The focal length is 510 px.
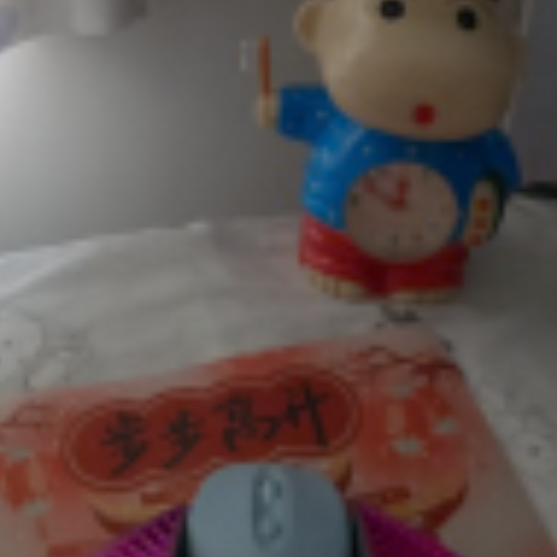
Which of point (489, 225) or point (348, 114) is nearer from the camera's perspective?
point (348, 114)

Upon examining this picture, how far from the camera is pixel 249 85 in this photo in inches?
21.13

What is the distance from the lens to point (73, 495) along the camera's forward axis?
0.656 ft

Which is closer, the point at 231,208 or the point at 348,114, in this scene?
the point at 348,114

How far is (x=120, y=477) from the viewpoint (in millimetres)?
209

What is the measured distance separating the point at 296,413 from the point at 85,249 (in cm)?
20.0

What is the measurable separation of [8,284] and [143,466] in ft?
0.583

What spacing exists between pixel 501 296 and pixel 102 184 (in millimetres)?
444

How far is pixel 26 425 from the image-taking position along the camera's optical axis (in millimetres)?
227

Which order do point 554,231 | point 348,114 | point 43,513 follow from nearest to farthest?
point 43,513
point 348,114
point 554,231

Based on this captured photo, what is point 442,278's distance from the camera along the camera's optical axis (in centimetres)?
30.7

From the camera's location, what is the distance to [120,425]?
232 millimetres

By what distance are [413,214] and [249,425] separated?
0.143m

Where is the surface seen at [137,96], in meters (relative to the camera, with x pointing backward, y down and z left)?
(-0.513, -0.197, 0.150)

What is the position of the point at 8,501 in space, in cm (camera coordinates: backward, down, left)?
(-19.2, 9.8, 12.2)

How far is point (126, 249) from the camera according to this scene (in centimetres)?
34.7

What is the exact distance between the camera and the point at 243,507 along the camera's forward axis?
0.127 m

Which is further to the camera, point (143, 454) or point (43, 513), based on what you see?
point (143, 454)

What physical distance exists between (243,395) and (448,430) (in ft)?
0.342

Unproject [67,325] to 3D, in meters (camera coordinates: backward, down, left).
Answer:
(-0.286, 0.026, 0.125)

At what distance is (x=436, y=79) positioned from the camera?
21.4 cm

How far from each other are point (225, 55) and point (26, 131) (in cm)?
23.1

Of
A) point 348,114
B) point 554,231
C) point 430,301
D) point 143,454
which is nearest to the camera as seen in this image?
point 143,454
